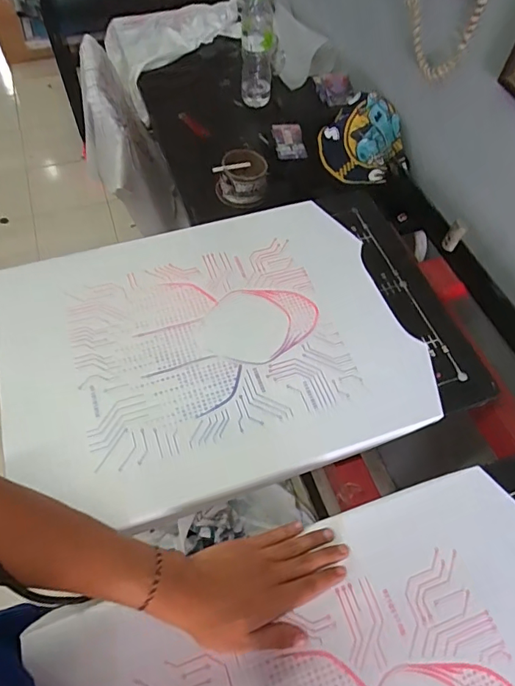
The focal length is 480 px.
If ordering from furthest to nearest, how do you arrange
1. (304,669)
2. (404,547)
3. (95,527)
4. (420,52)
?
(420,52) → (404,547) → (304,669) → (95,527)

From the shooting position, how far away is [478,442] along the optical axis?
745mm

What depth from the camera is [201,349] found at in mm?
628

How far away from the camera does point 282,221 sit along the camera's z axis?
29.95 inches

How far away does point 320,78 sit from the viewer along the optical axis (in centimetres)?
113.7

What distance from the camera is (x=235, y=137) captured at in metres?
1.17

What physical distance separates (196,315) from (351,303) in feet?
0.72

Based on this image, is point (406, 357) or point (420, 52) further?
point (420, 52)

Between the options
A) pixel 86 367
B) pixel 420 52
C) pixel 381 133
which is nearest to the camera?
pixel 86 367

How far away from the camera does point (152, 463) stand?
0.55 meters

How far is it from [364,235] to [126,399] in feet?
1.44

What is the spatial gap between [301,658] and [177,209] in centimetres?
123.8

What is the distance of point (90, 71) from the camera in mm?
1045

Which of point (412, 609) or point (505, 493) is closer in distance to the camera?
point (412, 609)

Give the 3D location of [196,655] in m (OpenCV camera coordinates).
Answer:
(-0.057, 0.291, 0.444)

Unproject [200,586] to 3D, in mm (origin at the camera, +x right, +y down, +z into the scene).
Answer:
(-53, 224, 440)

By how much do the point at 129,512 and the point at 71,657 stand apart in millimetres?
135

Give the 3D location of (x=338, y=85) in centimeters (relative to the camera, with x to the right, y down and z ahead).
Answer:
(18.8, -59.4, 110.2)

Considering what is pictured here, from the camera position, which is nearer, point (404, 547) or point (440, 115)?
point (404, 547)

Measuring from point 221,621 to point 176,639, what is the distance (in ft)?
0.20

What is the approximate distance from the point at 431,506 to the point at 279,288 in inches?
13.52

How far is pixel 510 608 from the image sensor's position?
48.7 cm

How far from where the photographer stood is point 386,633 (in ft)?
1.52
